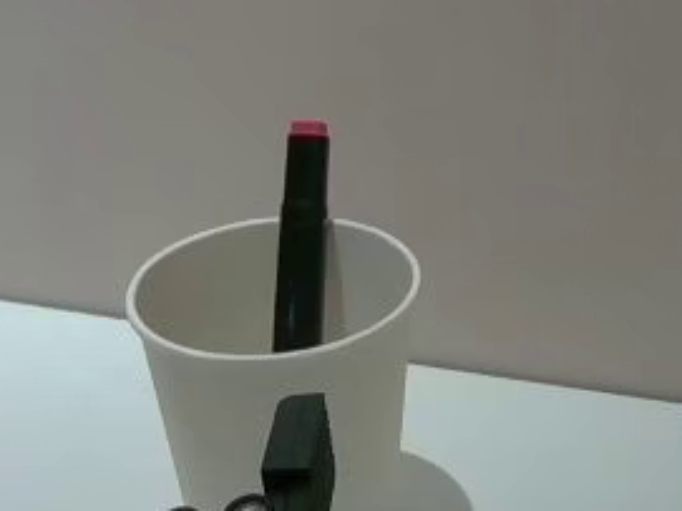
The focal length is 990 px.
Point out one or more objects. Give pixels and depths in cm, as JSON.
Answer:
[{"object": "pen holder", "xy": [230, 371], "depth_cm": 27.3}]

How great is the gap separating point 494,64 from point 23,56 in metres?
0.226

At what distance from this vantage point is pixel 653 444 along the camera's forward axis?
39.4cm

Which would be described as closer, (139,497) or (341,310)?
(341,310)

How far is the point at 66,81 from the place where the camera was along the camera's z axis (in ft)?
1.559

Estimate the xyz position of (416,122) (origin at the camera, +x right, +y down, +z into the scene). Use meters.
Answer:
(0.031, -0.055, 0.411)

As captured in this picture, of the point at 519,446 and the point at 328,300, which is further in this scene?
the point at 519,446

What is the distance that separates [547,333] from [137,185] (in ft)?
0.665

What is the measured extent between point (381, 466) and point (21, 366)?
23.3 centimetres

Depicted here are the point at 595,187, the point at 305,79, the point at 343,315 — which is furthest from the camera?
the point at 305,79

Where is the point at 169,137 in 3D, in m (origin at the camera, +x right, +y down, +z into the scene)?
(-0.076, -0.055, 0.466)

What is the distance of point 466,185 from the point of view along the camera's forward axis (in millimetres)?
414

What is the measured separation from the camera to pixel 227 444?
0.947 feet

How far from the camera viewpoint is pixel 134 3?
0.442 m

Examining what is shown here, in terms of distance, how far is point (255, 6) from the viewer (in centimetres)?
41.8

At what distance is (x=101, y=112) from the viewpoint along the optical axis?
1.556ft

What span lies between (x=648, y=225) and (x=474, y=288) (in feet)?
0.274

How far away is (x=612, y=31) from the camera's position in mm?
358
